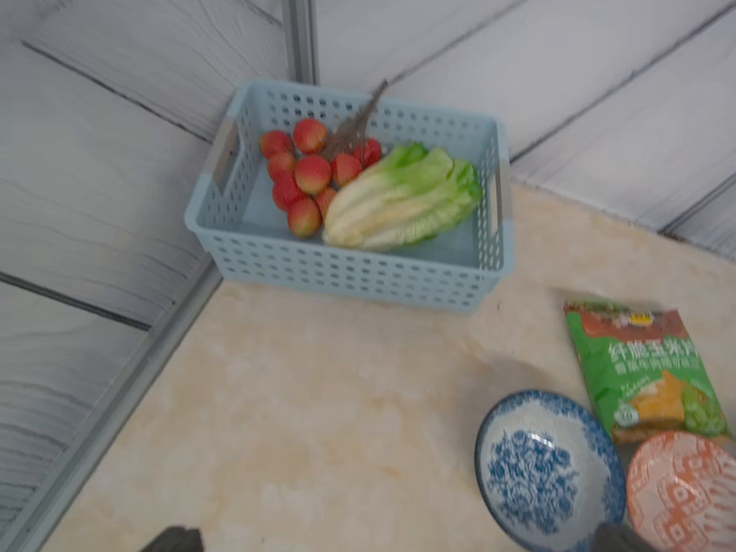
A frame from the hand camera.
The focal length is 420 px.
Question: how far is the orange patterned bowl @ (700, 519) off the gripper centerline, left or right (millimeters)? Just the number. Count left as positive.
Answer: -269

Question: How much more forward travel do the fingers need to be level with the orange patterned bowl (millimeters)? Just the number.
Answer: 168

